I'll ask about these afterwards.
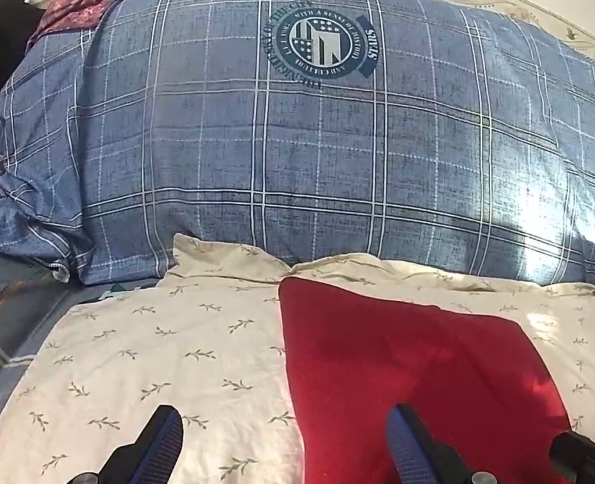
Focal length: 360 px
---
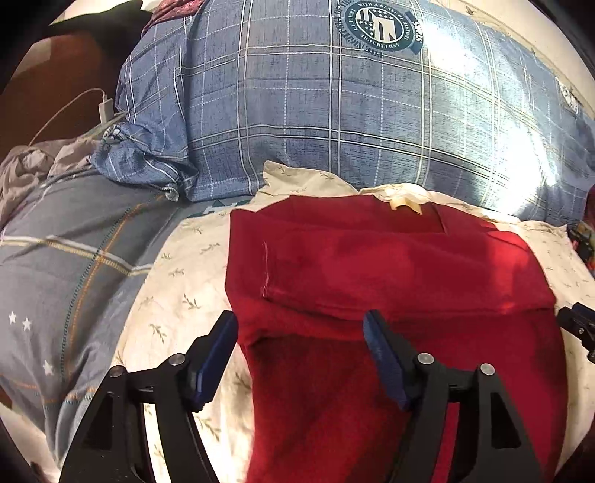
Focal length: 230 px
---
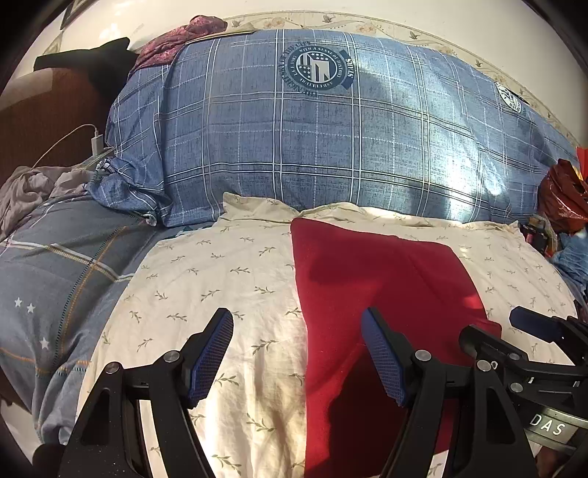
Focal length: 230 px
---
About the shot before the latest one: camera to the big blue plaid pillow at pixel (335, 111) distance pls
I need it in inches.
About 11.9 in
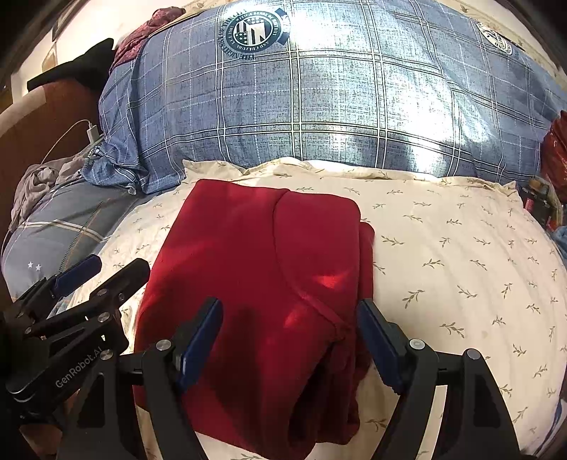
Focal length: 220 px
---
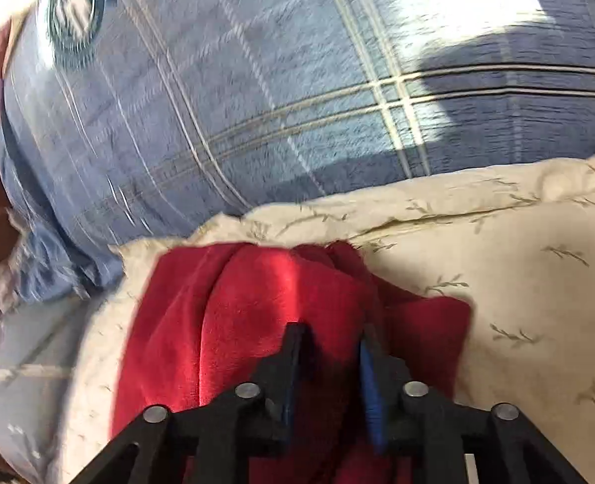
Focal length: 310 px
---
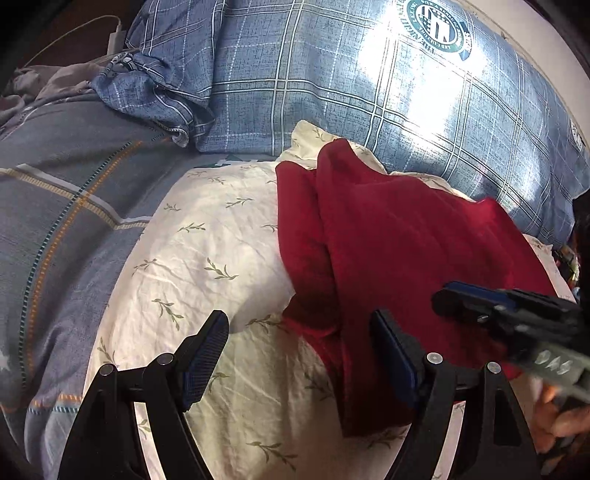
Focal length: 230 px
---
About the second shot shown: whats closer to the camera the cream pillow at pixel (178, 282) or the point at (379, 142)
The cream pillow at pixel (178, 282)
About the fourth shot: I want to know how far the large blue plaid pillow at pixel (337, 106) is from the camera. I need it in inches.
About 13.0 in
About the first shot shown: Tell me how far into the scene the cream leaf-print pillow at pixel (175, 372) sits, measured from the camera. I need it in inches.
About 10.6 in
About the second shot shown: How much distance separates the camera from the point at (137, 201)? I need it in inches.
About 11.3 in
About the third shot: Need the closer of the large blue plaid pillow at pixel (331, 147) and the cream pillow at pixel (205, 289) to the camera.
The cream pillow
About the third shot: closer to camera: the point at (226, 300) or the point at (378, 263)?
The point at (378, 263)
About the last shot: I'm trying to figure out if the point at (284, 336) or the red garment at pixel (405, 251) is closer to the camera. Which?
The point at (284, 336)
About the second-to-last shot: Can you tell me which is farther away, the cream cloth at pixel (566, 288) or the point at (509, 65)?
The point at (509, 65)
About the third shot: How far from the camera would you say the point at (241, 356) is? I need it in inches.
About 7.5 in
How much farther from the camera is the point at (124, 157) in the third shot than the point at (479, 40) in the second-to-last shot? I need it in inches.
10.4 in
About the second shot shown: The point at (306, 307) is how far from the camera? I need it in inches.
About 6.3 in
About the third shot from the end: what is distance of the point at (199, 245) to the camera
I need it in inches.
About 7.0 in
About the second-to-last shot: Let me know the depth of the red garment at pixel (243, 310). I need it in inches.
About 5.2 in
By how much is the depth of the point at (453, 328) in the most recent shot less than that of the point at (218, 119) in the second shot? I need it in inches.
8.0 in
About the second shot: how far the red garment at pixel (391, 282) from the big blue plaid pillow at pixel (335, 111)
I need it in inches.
About 10.6 in
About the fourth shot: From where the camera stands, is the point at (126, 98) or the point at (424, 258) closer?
The point at (424, 258)
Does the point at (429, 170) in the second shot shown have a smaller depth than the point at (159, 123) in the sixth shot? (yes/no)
No
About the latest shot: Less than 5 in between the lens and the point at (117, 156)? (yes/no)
No
